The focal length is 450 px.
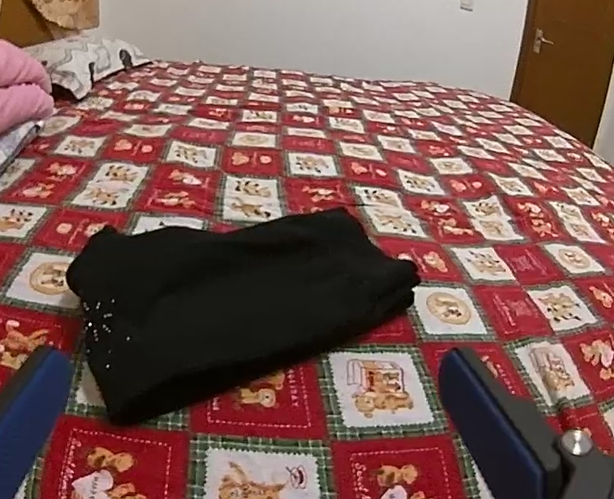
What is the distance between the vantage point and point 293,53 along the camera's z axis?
2.325 meters

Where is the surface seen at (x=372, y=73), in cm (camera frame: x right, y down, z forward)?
(40.8, -102.4, 243.9)

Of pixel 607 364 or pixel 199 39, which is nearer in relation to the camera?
pixel 607 364

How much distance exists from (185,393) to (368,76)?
2.462 metres

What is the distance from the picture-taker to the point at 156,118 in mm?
830

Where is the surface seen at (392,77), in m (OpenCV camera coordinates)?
(0.529, -1.007, 2.459)

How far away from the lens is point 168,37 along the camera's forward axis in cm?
218.2

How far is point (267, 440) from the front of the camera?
11.09 inches

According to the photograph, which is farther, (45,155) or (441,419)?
(45,155)

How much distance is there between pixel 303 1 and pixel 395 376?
234.6cm

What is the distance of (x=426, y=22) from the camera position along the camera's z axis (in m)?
2.301

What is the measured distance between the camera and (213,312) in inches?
13.00

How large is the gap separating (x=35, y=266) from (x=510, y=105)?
5.412ft

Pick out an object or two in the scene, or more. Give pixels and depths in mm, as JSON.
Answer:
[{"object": "bedspread", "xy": [518, 199], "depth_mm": 727}, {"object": "black pants", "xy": [236, 307], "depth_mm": 340}]

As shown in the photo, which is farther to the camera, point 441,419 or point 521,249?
point 521,249

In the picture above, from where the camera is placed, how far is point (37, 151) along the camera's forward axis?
61.9cm

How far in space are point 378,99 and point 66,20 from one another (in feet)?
3.736

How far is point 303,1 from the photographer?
2.175m
